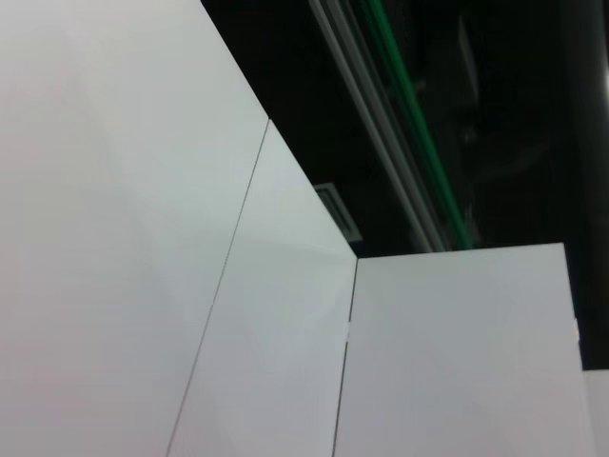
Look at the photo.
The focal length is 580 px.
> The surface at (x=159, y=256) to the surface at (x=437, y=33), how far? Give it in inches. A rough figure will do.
about 97 inches
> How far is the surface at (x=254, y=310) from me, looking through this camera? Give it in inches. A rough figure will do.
about 34 inches
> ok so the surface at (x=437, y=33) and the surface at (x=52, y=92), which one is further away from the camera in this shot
the surface at (x=437, y=33)
